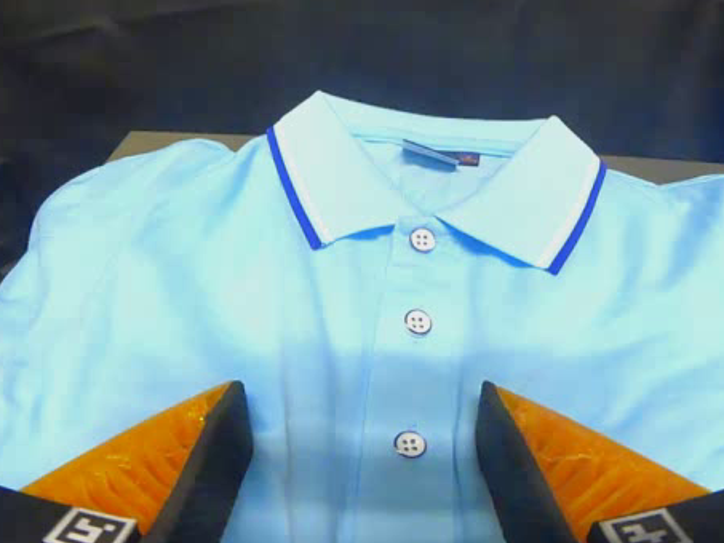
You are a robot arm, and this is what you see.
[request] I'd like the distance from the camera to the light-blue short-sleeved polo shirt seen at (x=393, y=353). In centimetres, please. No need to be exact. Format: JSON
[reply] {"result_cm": 18}
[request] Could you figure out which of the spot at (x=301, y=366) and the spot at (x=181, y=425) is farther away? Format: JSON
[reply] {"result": "spot at (x=301, y=366)"}
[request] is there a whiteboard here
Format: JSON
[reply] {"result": false}
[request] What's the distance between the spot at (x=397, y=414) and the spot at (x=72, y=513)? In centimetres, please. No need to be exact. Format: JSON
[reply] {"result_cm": 11}
